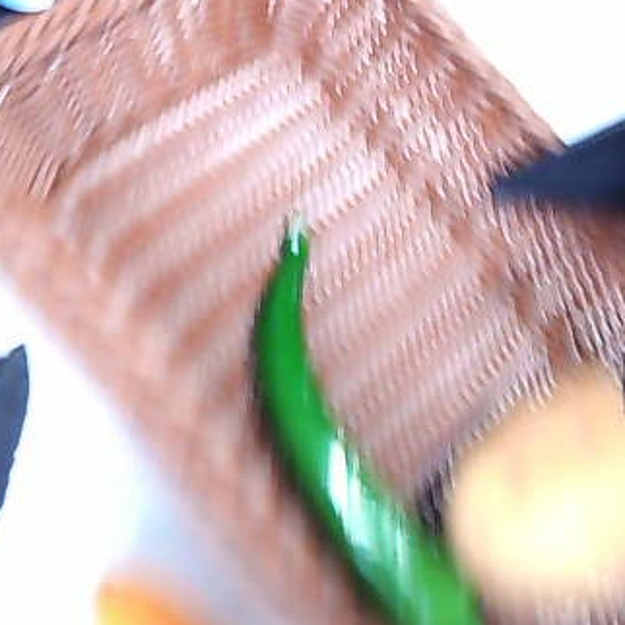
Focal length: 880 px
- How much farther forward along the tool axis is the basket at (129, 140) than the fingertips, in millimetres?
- about 280 millimetres
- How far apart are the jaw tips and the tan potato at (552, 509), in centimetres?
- about 5.4 centimetres
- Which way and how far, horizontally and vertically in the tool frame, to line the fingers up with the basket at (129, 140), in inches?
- left by 3.7 inches, down by 1.9 inches
